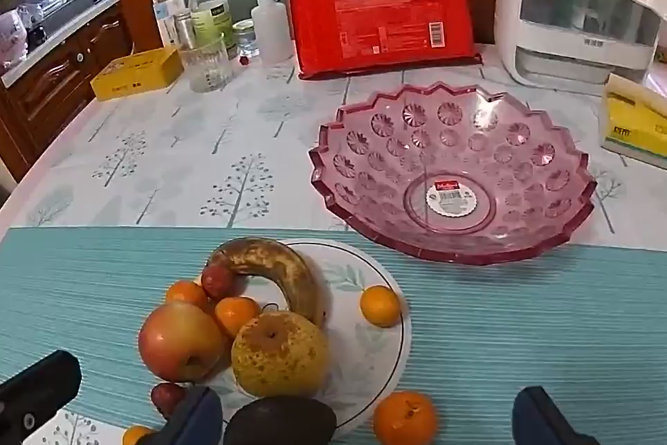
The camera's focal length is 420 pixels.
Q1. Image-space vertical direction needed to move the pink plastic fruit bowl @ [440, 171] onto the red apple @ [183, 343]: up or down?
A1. down

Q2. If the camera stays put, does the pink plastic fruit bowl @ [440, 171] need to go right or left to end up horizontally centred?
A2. left

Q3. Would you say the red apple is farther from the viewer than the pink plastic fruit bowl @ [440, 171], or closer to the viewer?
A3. closer

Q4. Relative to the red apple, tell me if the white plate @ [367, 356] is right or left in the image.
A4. right

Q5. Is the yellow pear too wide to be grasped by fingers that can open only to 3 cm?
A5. yes

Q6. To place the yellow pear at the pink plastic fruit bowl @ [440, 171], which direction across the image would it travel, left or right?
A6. right

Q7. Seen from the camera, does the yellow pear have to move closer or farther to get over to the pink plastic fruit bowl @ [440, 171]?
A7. farther

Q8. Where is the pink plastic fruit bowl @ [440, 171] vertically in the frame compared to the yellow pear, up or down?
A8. up

